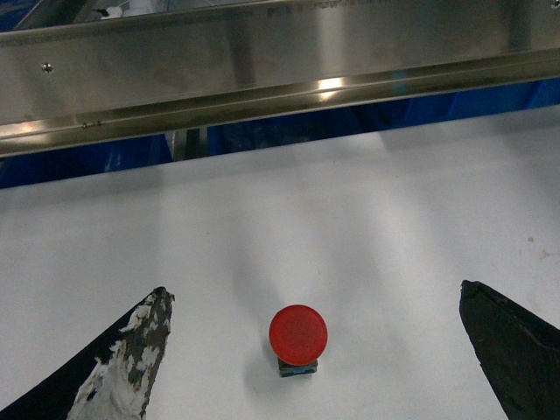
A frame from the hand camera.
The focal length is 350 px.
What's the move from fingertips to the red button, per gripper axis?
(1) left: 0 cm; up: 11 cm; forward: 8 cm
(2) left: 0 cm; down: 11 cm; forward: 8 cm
2
